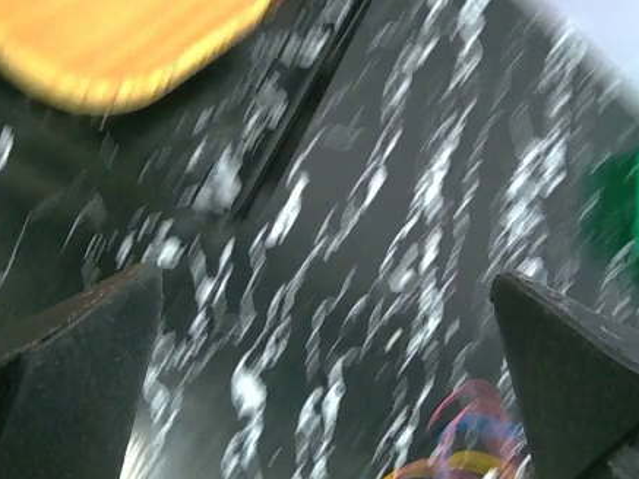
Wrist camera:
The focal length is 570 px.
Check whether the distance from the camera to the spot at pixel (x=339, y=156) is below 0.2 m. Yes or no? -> no
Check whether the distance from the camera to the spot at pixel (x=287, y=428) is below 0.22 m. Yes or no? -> no
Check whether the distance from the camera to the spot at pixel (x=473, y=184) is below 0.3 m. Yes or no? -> no
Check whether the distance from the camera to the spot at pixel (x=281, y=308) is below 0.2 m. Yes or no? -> no
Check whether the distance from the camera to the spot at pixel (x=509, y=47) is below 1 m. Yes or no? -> yes
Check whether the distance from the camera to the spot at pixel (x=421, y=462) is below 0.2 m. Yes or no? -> no
